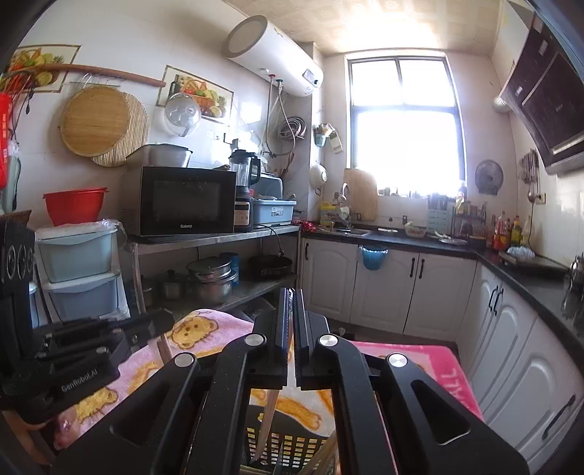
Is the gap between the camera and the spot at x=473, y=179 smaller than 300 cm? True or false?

true

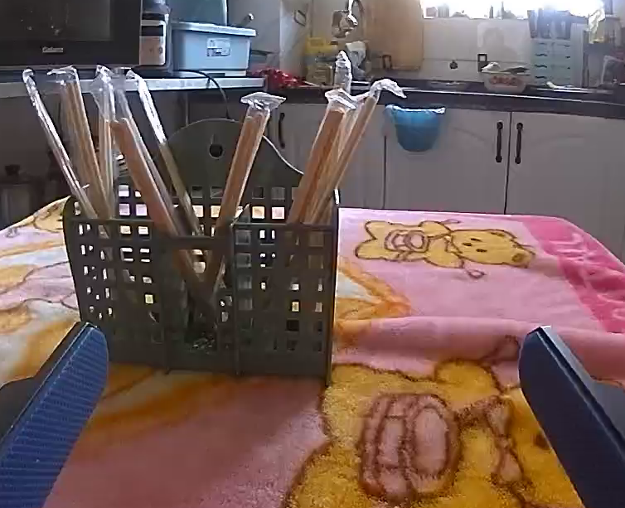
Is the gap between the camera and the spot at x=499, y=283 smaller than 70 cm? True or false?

true

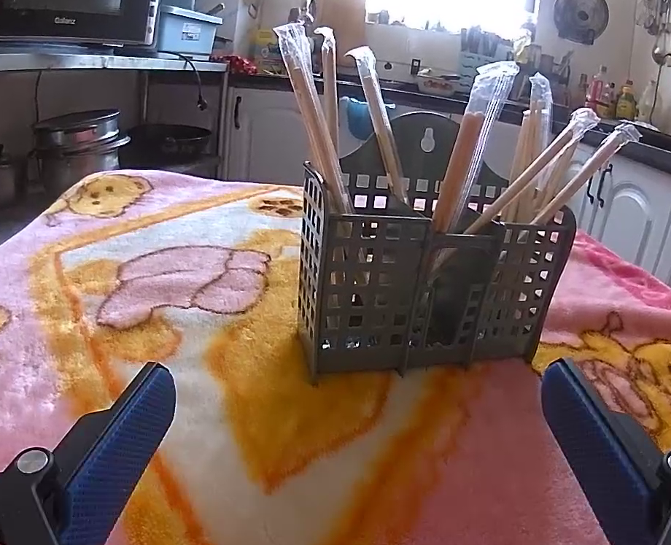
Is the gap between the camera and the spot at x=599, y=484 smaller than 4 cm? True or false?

false

